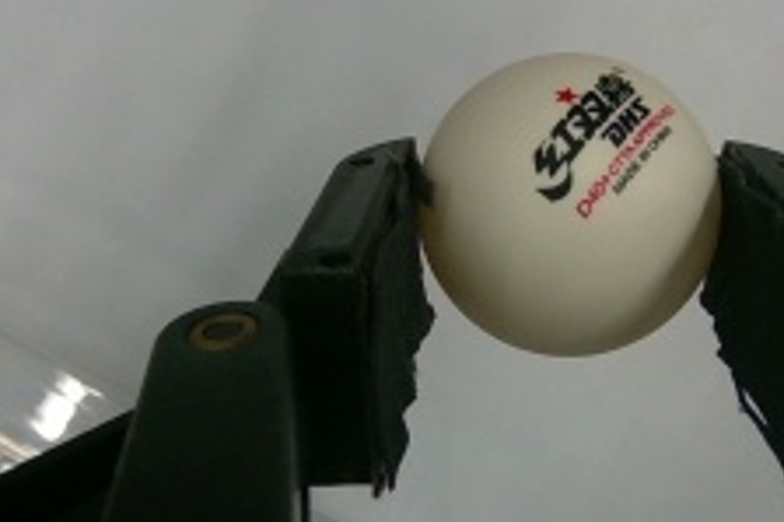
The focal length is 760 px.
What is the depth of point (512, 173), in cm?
9.2
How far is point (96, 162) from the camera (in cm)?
25.5
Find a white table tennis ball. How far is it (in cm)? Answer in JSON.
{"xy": [568, 208], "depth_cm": 9.1}
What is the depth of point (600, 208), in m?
0.091
